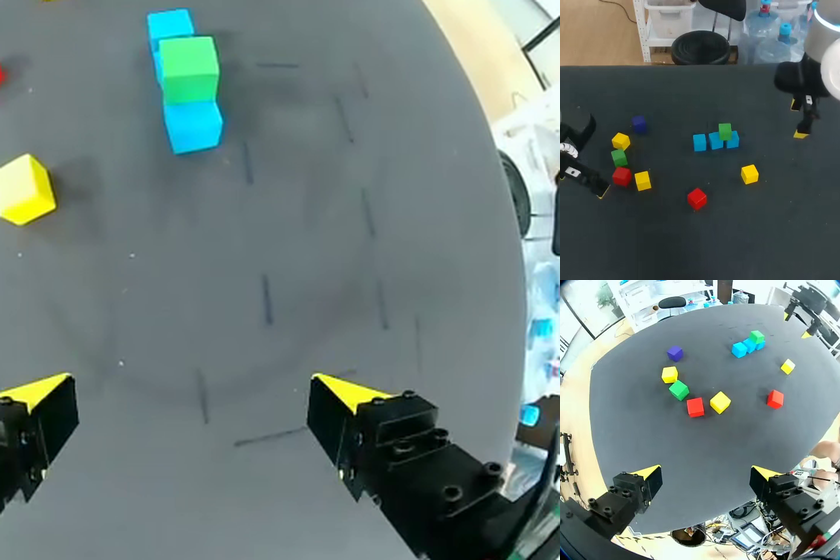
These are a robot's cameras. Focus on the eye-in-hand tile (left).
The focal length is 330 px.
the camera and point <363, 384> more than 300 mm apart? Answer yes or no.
no

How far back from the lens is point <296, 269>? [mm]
~205 mm

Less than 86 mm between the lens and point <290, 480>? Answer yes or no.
no

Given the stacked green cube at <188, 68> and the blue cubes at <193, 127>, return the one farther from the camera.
the blue cubes

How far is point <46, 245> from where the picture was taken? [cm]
~16.3 cm

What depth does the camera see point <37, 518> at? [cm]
~14.3 cm

